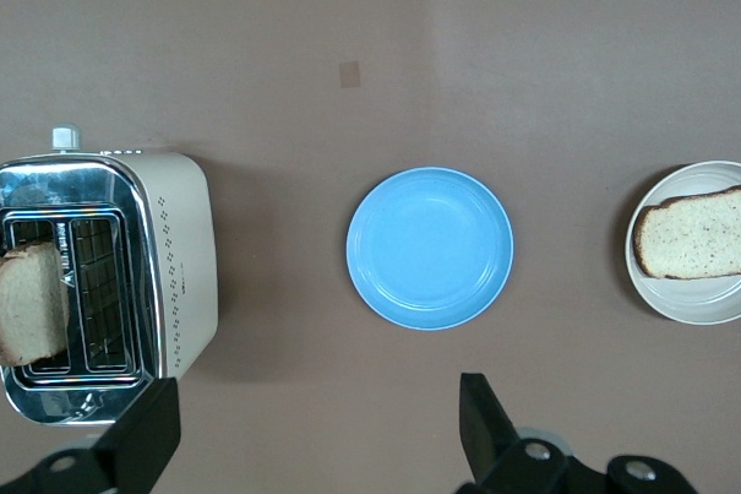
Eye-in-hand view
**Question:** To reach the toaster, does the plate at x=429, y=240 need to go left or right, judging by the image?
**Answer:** left

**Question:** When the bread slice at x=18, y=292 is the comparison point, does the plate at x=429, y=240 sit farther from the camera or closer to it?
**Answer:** farther

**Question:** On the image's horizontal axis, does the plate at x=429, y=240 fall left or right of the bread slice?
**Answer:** right

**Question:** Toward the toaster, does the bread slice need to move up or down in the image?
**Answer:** up

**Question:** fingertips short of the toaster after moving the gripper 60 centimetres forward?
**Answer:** no

